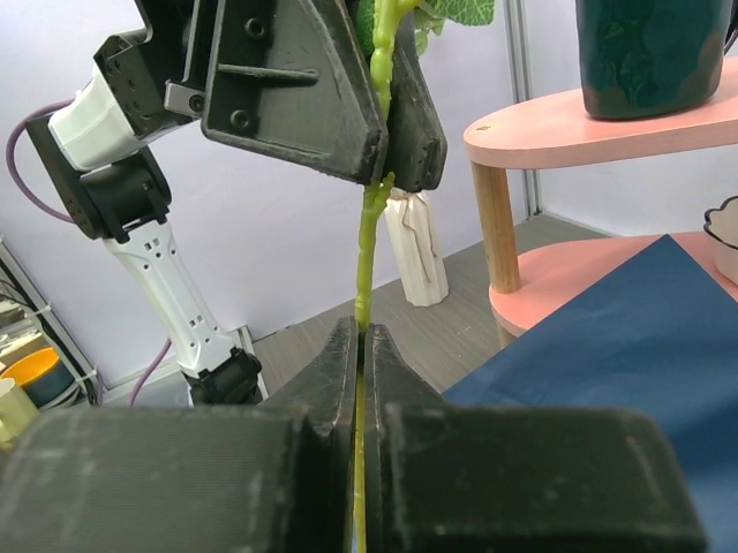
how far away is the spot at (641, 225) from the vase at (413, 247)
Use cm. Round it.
44 cm
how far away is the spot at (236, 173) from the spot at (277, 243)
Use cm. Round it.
16 cm
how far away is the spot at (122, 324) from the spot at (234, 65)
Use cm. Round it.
83 cm
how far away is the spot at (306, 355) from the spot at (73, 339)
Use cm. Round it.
43 cm
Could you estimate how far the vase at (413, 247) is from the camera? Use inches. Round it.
30 in
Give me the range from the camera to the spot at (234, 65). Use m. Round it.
0.15 m
